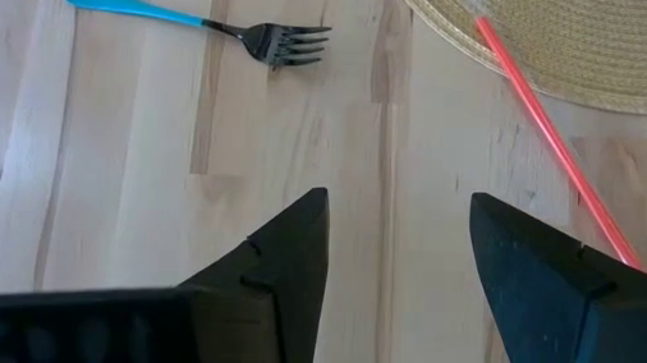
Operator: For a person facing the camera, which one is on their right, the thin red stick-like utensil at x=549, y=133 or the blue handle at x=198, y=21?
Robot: the blue handle
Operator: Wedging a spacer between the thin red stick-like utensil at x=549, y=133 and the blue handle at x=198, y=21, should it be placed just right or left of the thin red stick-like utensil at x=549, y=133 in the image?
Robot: left
